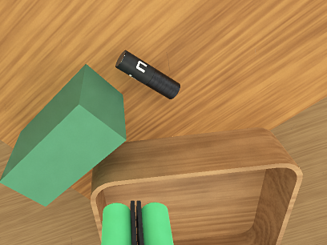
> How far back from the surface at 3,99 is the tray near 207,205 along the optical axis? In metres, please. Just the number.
0.103
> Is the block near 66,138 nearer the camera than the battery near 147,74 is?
Yes.
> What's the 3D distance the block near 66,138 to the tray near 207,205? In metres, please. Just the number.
0.196
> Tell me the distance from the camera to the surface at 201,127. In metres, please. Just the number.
0.261
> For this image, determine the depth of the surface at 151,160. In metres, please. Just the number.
0.237
